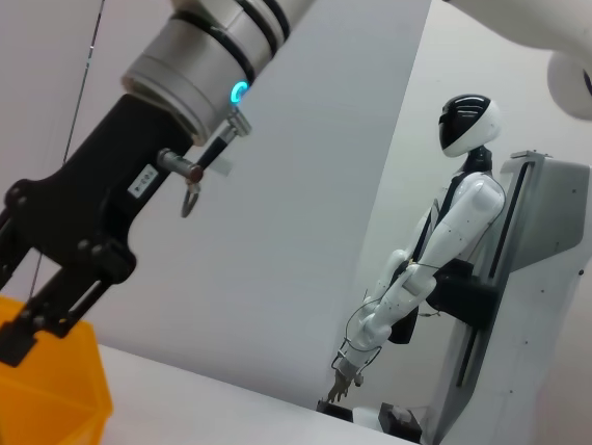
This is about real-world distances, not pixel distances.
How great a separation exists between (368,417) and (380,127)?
167.1 centimetres

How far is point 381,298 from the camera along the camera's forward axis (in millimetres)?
2077

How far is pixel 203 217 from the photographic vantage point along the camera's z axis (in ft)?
2.677

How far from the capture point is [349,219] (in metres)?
0.806

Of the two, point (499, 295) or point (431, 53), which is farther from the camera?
point (431, 53)

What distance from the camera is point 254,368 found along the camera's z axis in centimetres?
82.5

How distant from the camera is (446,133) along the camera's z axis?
207.1cm

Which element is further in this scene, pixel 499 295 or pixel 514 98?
pixel 514 98

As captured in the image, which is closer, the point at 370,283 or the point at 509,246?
the point at 509,246

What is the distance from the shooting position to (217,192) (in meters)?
0.813

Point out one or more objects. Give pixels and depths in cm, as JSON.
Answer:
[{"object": "trash can", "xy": [44, 406], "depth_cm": 48.8}]

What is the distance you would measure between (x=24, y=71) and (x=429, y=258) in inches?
52.93

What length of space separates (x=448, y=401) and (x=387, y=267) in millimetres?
478

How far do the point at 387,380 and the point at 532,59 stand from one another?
1.527 metres

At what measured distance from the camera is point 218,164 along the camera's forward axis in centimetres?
80.5

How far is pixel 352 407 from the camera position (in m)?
2.800

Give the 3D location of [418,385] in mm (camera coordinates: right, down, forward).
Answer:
(528, 705, 2764)

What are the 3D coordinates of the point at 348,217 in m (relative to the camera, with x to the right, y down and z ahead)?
(0.067, -0.006, 0.806)
